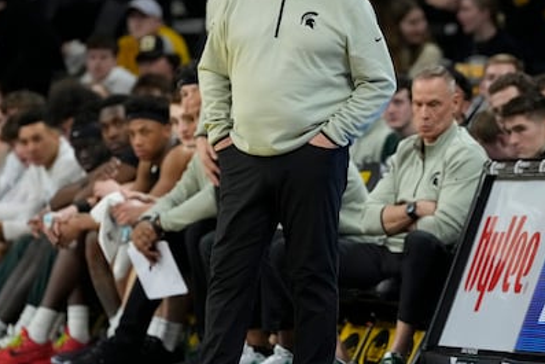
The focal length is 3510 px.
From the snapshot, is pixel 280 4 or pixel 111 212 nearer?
pixel 280 4

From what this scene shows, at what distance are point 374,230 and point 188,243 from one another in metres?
1.43

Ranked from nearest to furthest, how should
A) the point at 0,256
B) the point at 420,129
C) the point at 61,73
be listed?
the point at 420,129 → the point at 0,256 → the point at 61,73

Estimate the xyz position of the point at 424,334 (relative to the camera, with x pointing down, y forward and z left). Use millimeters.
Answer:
(799, 18378, -799)

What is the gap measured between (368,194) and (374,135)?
3334 millimetres

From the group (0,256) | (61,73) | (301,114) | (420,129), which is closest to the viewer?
(301,114)

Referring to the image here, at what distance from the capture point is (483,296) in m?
17.6

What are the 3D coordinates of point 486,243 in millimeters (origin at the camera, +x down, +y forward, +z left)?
(314, 17811, -1088)

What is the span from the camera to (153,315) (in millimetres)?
20900

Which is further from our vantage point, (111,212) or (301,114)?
(111,212)

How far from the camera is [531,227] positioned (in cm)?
1726

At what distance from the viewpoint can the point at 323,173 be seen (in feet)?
49.8

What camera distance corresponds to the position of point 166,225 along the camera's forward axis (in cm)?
2002

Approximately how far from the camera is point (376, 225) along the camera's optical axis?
61.7 ft

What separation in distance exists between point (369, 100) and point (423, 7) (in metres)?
14.9

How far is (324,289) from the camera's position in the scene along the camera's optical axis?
50.6 feet

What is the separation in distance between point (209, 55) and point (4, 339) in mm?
7519

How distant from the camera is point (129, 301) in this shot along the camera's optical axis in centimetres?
2059

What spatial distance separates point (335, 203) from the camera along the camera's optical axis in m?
15.4

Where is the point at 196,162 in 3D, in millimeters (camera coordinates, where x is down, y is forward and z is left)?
(-113, 20549, 443)

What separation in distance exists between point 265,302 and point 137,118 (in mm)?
2765

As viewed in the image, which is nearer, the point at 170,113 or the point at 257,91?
the point at 257,91

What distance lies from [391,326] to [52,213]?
335 cm
